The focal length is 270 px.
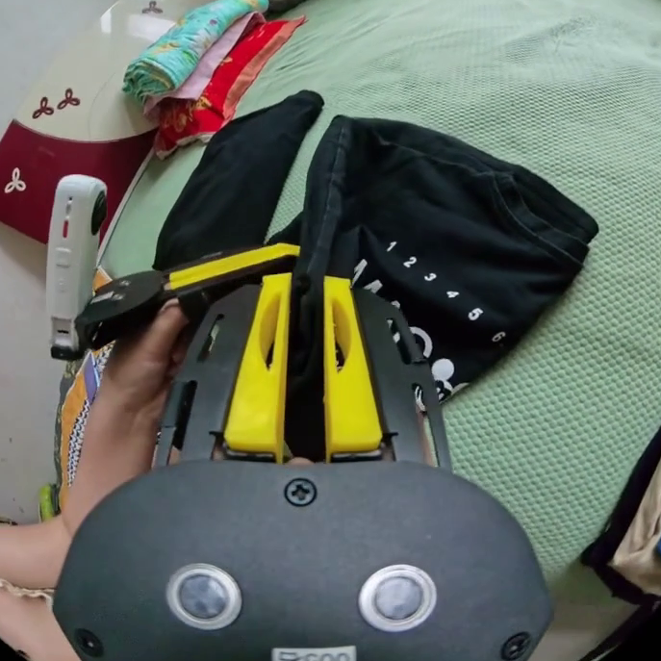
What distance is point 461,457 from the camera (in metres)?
0.193

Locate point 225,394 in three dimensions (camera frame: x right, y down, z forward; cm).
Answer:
(-2.9, 1.9, 7.2)

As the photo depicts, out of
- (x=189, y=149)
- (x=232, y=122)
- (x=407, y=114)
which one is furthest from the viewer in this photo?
(x=189, y=149)

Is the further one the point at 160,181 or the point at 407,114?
the point at 160,181

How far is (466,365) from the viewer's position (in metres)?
0.190

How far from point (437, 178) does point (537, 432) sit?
0.760 feet

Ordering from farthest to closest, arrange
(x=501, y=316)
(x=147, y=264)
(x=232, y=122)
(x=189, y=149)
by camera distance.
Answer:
(x=189, y=149) > (x=147, y=264) > (x=232, y=122) > (x=501, y=316)

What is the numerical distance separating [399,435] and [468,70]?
0.441 meters

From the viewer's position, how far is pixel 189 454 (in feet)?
0.192

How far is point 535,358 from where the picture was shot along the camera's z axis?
0.582 feet

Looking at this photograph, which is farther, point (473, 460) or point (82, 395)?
point (82, 395)

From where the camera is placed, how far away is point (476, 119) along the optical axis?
0.219 meters

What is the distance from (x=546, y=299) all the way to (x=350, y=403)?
18.3cm

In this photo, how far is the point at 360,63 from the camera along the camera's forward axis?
331 mm

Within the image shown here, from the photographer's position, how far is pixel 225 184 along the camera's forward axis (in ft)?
1.208

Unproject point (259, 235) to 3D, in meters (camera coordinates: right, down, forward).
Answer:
(-0.094, -0.124, 0.331)

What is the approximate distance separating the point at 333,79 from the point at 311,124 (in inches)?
5.44

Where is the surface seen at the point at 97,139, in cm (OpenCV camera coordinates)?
(-76.5, -59.8, 52.4)

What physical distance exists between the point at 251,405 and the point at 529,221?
0.765ft

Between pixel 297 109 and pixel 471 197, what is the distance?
0.316 metres

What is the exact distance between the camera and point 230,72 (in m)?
0.508

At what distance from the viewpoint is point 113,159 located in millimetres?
595
